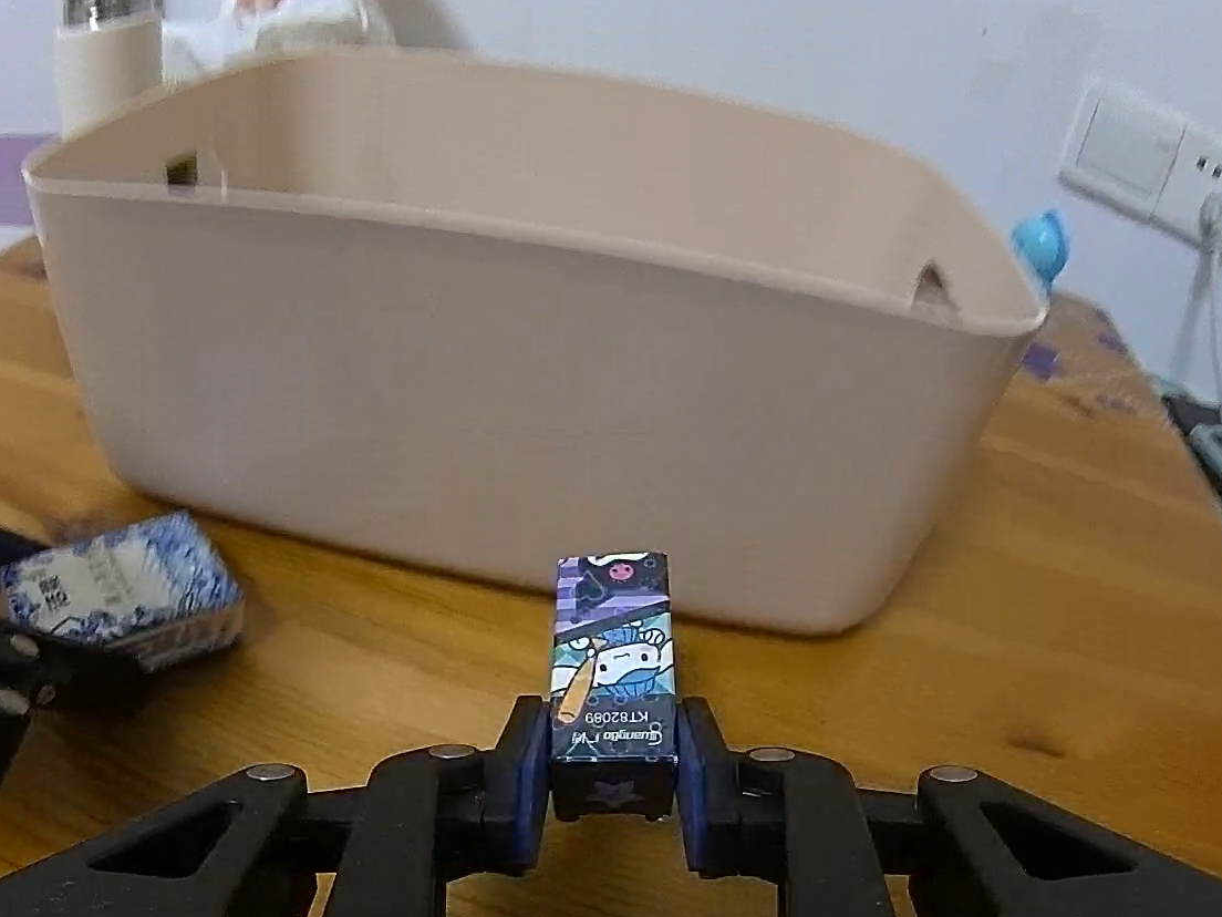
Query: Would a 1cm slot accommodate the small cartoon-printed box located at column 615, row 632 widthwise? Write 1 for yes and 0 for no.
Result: 0
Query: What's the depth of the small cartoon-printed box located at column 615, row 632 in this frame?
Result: Approximately 5.7in.
